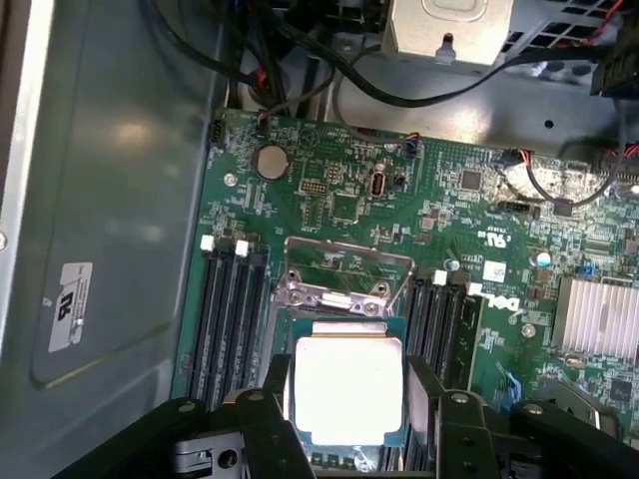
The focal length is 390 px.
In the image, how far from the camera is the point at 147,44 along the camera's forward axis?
15.5 centimetres

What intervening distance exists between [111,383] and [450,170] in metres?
0.214

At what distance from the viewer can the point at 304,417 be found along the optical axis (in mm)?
136

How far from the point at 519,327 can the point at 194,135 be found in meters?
0.226

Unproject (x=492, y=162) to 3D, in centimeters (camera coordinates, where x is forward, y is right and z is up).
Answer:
(24.0, 10.7, 5.0)

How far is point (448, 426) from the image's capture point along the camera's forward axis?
86 millimetres

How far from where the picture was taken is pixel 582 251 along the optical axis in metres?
0.238

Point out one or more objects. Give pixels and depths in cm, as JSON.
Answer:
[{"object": "board", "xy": [338, 190], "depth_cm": 24.2}, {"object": "cpu", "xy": [349, 384], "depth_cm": 13.6}, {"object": "load plate", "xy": [344, 272], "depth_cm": 24.2}]

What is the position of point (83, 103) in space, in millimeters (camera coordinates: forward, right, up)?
(124, -75, 45)

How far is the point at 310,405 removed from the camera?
0.136m

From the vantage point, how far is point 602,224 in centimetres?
23.8

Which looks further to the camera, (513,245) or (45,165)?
(513,245)

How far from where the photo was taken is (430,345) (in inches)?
9.31

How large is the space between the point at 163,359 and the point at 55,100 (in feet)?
0.533

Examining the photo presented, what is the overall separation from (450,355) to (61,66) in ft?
0.755

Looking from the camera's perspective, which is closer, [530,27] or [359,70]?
[530,27]

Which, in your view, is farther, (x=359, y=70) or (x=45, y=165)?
(x=359, y=70)

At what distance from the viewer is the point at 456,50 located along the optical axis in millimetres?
158
